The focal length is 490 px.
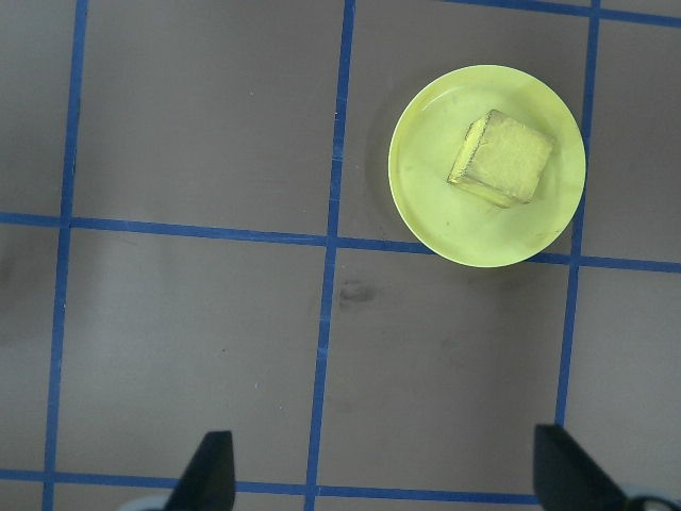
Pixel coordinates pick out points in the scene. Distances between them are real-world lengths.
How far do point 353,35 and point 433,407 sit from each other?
0.360m

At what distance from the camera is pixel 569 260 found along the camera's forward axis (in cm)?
47.8

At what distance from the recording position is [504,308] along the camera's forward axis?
476mm

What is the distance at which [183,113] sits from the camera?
450 millimetres

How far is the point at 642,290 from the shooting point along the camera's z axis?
48.4 cm

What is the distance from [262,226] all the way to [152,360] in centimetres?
16.1

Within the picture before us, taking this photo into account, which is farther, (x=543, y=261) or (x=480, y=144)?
(x=543, y=261)

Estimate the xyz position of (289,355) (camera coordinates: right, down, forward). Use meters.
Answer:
(-0.052, 0.095, 0.465)

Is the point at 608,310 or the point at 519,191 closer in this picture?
the point at 519,191

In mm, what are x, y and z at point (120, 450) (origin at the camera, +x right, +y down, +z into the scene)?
(-209, 183, 458)

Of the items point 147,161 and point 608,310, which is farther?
point 608,310

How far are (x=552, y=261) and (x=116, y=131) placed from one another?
1.402 ft

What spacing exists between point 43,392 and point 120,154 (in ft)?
0.755

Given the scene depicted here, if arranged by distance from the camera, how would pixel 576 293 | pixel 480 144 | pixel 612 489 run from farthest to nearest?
1. pixel 576 293
2. pixel 480 144
3. pixel 612 489

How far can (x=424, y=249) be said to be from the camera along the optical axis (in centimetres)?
46.9

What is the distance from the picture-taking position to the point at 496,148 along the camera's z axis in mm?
403

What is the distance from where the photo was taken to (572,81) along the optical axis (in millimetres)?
471

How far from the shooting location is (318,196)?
46.1cm

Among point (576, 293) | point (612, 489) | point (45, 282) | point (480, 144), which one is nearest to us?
point (612, 489)

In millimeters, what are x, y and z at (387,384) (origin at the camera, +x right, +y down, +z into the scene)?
(41, 125, 472)

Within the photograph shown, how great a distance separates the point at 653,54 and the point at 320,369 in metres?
0.444

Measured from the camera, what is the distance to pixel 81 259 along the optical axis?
17.70 inches

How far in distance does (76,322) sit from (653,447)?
574mm
